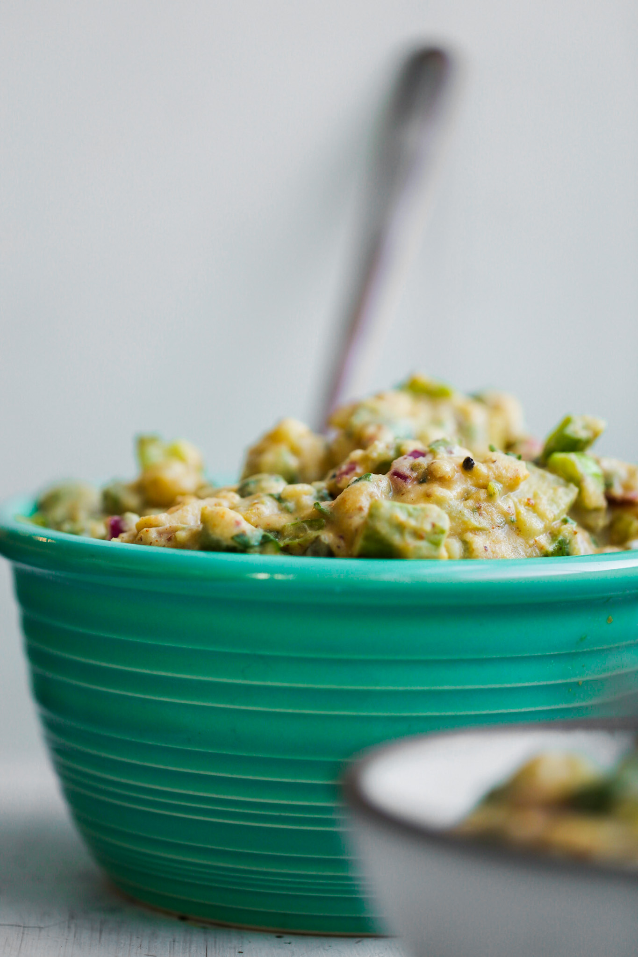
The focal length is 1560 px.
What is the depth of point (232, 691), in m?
0.280
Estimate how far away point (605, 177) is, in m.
0.505
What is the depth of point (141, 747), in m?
0.290
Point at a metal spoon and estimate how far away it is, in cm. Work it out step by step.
Position in the image: (392, 216)
Endpoints: (323, 426), (435, 50)
Apparent size = sqrt((435 - 323)^2 + (426 - 50)^2) = 392 px
Real size ≈ 11.5 cm
Distance = focal length * real size / apparent size = 1560 * 11.5 / 392 = 45.8 cm
